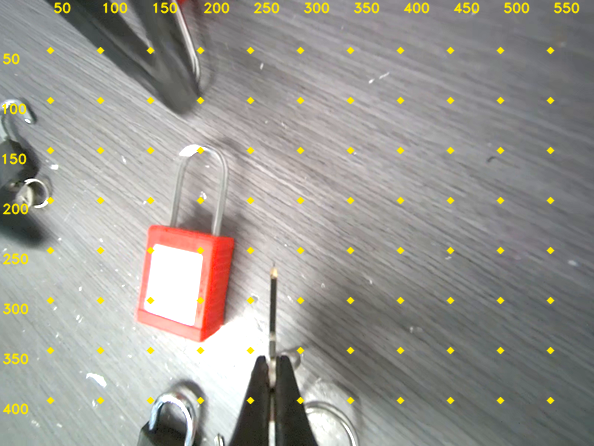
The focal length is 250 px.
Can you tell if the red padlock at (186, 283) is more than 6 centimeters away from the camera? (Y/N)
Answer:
Y
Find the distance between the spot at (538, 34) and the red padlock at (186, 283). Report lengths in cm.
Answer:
17.3 centimeters
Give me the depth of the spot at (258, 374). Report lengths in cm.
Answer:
8.0 centimeters
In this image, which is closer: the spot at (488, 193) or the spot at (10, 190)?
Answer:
the spot at (488, 193)
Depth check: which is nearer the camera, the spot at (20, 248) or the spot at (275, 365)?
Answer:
the spot at (275, 365)
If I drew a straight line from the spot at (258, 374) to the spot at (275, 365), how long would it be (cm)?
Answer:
1.0 centimeters
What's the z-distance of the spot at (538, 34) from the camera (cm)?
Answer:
10.9 centimeters
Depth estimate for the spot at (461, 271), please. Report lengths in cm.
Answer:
10.9 centimeters
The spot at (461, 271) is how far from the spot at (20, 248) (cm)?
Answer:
27.1 centimeters
